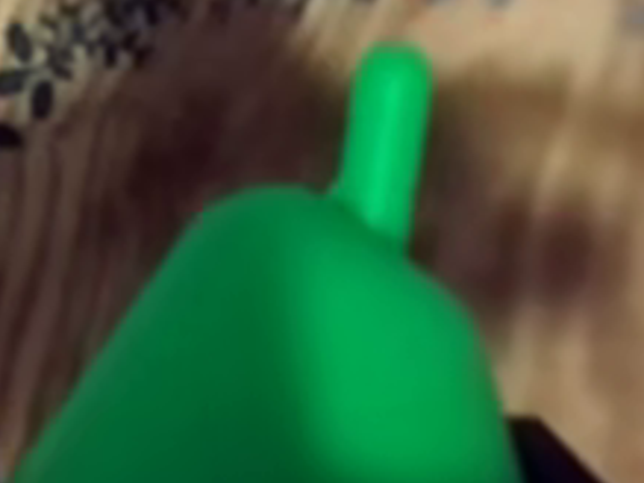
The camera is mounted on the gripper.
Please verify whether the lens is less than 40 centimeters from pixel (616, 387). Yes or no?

Yes.

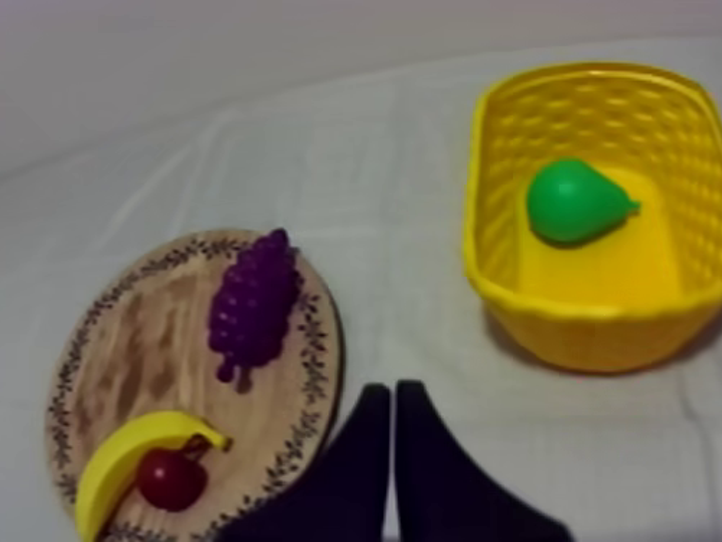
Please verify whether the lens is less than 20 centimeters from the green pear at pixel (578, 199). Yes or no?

No.

